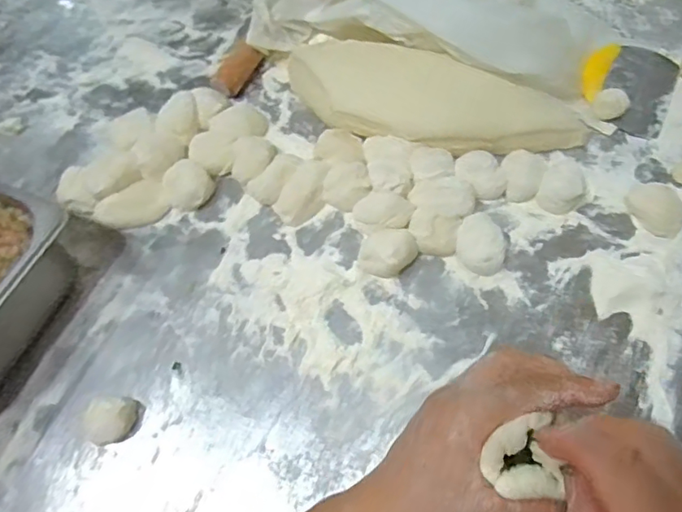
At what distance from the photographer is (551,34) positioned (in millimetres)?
591

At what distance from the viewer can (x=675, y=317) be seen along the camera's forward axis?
49.5 centimetres

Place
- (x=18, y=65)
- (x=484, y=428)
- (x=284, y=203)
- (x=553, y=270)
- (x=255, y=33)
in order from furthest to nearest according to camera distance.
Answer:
1. (x=18, y=65)
2. (x=255, y=33)
3. (x=284, y=203)
4. (x=553, y=270)
5. (x=484, y=428)

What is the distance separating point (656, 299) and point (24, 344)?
0.636m

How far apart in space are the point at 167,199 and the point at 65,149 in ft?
0.543

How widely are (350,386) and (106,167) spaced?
368 mm

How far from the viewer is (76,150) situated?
70.1 centimetres

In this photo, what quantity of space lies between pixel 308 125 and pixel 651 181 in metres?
0.420

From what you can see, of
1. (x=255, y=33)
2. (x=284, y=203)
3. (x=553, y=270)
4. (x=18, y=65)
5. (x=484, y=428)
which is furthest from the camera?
(x=18, y=65)

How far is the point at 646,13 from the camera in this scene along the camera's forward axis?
0.689 m

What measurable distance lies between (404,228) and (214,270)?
20.9 centimetres

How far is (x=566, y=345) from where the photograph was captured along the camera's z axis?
49.5cm

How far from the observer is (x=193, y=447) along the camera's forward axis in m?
0.528

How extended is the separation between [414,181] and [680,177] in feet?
1.018

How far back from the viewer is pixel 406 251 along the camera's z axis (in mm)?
565

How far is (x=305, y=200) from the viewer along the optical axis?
61.0 cm

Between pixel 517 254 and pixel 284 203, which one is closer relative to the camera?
pixel 517 254

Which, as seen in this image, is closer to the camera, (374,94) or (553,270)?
(553,270)

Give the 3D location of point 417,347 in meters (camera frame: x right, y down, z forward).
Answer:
(0.077, 0.089, 0.522)

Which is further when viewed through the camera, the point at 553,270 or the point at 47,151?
the point at 47,151

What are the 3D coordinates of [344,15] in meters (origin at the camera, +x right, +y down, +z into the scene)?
(0.007, -0.313, 0.689)

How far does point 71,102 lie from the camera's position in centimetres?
74.8

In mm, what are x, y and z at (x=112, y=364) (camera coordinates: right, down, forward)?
(-218, 105, 574)
